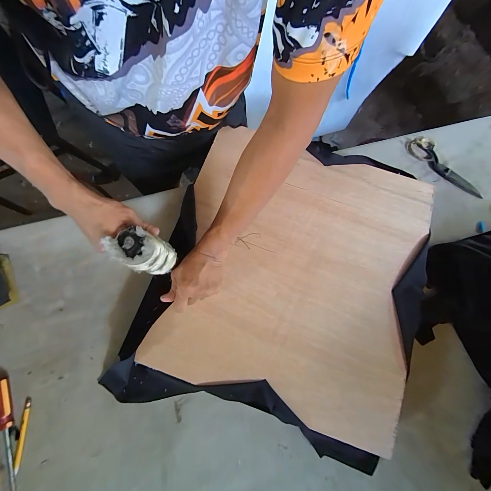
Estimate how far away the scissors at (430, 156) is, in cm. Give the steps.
Edge pixels: (405, 141), (482, 197)
Real size parallel to the image plane ≈ 25.2 cm
Size in pixels = √((482 - 405)² + (197 - 141)²) = 95 px
Focal length ≈ 220 px
Distance from the camera = focal length · real size / size in pixels = 220 · 25.2 / 95 = 58.4 cm
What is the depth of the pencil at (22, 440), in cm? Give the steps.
Edge pixels: (29, 396), (14, 473)
Real size parallel to the image plane ≈ 14.8 cm
Size in pixels = √((29 - 14)² + (473 - 396)²) = 78 px
Distance from the camera = focal length · real size / size in pixels = 220 · 14.8 / 78 = 41.7 cm
